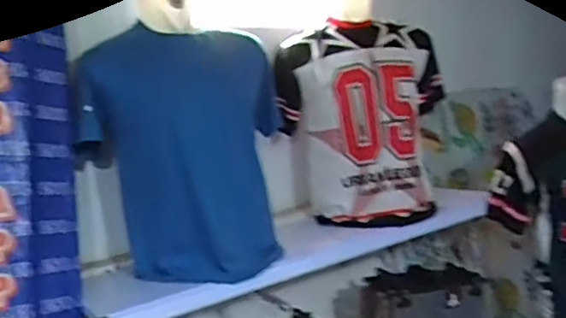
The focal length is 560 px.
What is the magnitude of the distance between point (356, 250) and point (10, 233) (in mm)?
903

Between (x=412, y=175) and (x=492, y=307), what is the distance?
70.1 cm

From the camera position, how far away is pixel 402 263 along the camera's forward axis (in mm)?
1652

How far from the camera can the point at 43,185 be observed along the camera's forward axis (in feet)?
3.475

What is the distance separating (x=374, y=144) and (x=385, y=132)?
40 millimetres

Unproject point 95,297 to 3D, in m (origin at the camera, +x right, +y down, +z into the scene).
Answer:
(-0.428, 0.315, 1.269)

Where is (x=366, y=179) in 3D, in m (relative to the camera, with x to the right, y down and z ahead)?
(0.216, 0.052, 1.443)

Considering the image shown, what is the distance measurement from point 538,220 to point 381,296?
0.491m

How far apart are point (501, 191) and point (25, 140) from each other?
1.190m

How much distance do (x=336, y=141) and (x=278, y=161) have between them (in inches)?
9.16

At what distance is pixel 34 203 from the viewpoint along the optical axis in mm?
1043

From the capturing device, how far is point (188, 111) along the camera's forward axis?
1.160m

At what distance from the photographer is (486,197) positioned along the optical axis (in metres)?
1.512

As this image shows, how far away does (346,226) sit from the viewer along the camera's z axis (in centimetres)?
153.0

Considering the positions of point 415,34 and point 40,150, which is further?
point 415,34

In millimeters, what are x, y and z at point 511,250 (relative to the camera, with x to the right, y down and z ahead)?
(750, 302, 1826)

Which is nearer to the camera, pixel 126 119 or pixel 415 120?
pixel 126 119

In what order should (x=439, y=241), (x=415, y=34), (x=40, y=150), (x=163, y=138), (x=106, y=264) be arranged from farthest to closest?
(x=439, y=241)
(x=415, y=34)
(x=106, y=264)
(x=163, y=138)
(x=40, y=150)

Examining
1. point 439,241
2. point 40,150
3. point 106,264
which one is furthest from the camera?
point 439,241

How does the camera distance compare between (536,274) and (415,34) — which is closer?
(415,34)

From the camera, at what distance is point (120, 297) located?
1237 mm

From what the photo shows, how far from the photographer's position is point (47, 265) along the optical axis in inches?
41.19

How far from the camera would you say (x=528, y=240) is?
5.378 ft
